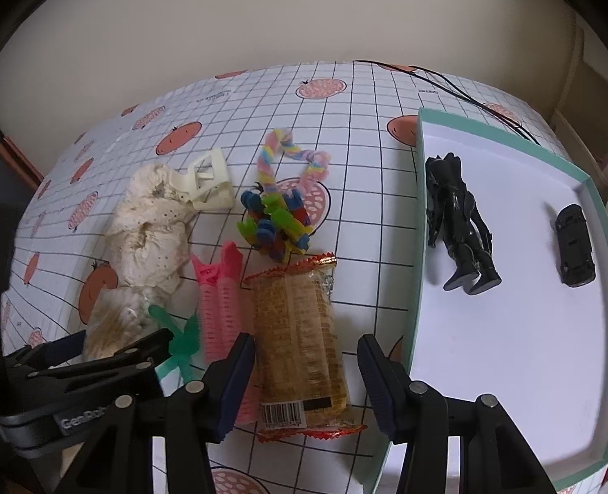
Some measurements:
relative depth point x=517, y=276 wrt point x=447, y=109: -10.9 cm
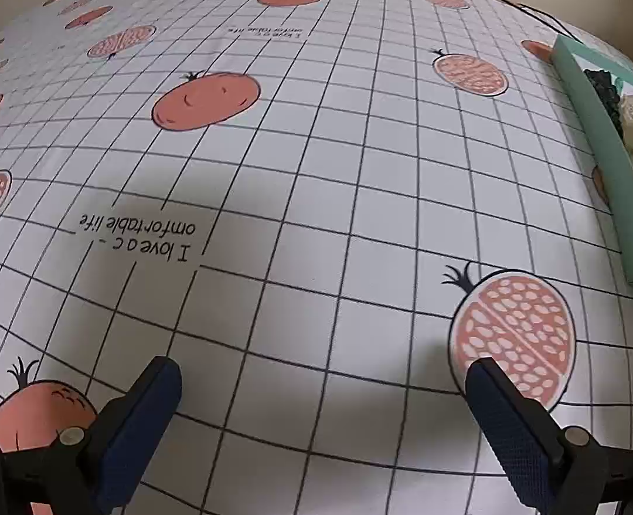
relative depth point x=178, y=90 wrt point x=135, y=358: 9.1 cm
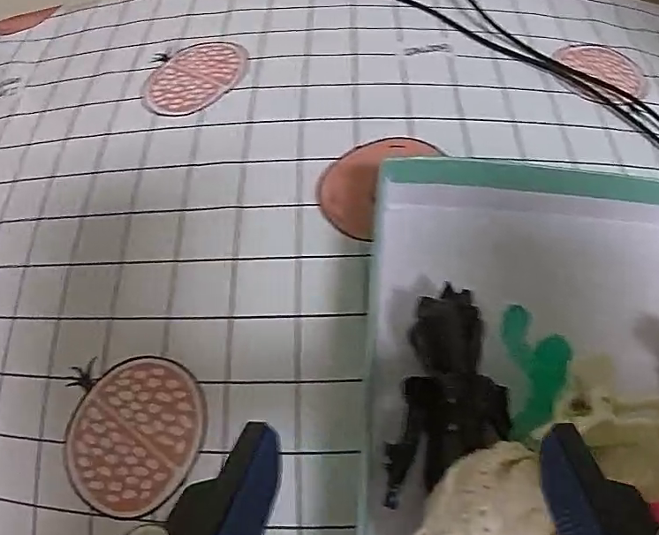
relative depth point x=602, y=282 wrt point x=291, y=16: -11.7 cm
